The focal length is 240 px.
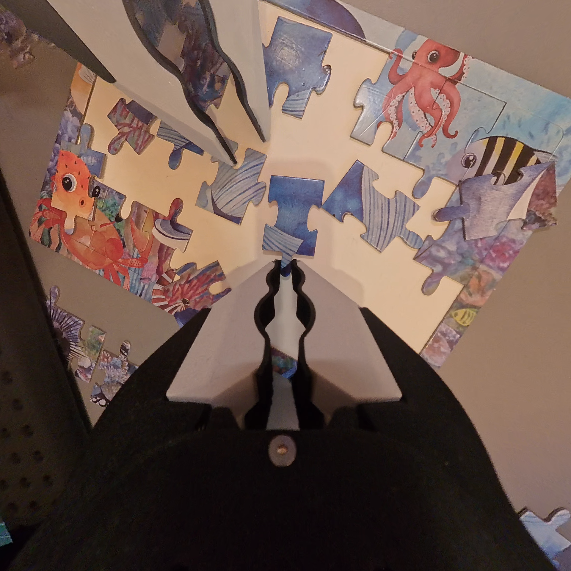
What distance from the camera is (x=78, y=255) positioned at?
179mm

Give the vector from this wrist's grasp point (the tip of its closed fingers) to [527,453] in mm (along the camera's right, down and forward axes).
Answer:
(154, 123, 1)

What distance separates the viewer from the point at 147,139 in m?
0.160

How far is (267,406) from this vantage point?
0.572 feet

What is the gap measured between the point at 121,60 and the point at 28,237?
167 mm

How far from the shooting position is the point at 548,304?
14.1 cm

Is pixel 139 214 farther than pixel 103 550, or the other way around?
pixel 139 214

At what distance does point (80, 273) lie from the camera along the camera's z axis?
0.182 meters

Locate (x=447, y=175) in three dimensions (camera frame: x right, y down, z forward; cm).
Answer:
(9.4, -6.4, 13.9)

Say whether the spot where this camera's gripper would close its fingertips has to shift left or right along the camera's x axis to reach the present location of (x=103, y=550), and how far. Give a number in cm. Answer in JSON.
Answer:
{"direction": "left", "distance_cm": 2.9}

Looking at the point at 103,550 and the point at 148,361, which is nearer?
the point at 103,550

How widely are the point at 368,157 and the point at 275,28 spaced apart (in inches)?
3.66

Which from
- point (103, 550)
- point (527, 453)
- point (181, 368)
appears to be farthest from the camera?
point (527, 453)

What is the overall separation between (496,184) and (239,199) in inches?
6.01

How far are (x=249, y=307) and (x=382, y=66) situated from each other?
6.17 inches

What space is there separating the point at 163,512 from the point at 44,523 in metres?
0.023

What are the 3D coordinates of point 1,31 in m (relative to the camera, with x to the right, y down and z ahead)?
(-0.195, -0.174, 0.164)

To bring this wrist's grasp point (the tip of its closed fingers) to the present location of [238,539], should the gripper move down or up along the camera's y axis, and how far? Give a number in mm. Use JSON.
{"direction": "down", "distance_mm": 56}

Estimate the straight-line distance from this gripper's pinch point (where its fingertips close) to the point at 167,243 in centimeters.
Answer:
8.6

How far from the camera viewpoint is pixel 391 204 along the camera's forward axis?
146 millimetres

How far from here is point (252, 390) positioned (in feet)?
0.231

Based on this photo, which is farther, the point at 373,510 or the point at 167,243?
the point at 167,243

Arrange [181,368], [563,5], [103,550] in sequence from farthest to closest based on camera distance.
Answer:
[563,5], [181,368], [103,550]

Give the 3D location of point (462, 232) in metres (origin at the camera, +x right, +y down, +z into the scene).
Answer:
(0.105, -0.032, 0.142)

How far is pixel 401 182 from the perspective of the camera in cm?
14.4

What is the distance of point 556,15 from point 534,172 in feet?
0.251

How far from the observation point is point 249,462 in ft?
0.156
